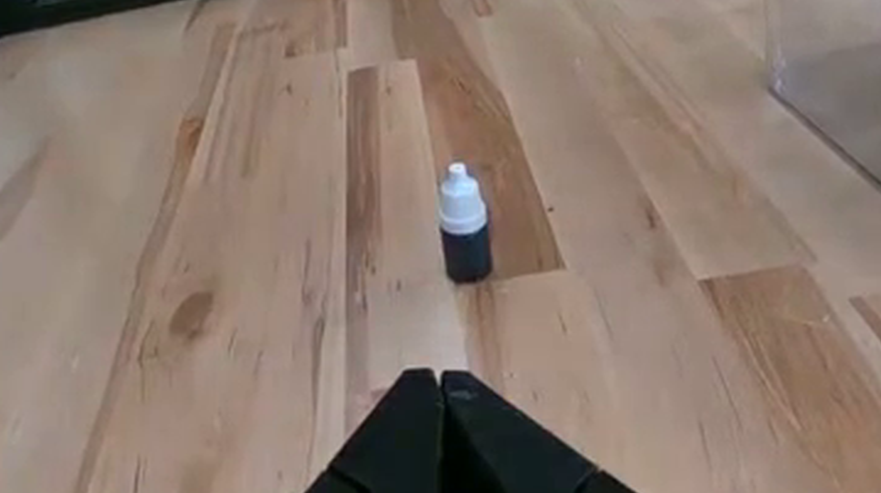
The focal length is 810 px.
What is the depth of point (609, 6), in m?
0.510
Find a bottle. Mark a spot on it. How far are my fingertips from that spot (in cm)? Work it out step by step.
Where the fingertips would meet: pixel (432, 402), depth ≈ 10.9 cm
Bottle: pixel (462, 209), depth ≈ 30.2 cm
Ahead = object depth - fingertip depth = 30.2 - 10.9 = 19.3 cm
Right of the fingertips ≈ 3.0 cm
Down from the fingertips ≈ -3.9 cm
Total distance = √(ahead² + right² + down²) = √(19.3² + 3.0² + (-3.9)²) = 19.9 cm
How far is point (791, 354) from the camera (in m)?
0.259
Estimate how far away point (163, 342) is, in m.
0.328
